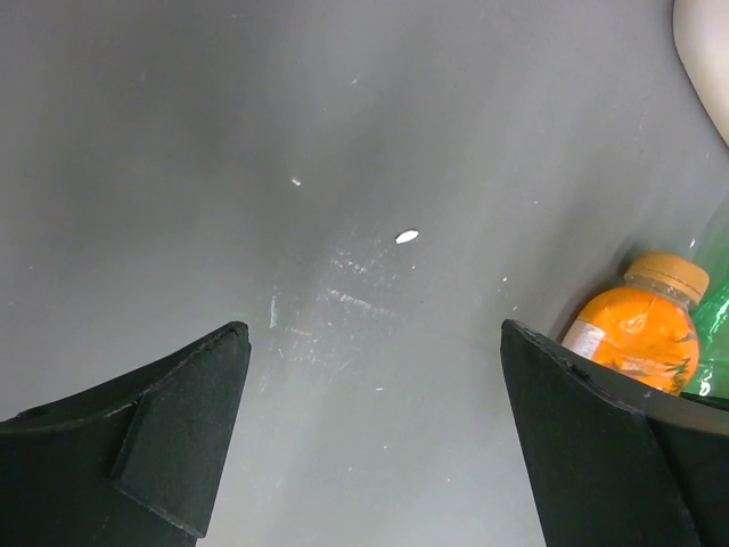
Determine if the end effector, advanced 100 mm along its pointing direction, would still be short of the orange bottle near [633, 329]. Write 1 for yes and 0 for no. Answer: 0
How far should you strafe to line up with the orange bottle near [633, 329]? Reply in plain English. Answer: For the orange bottle near [633, 329]: 145 mm right.
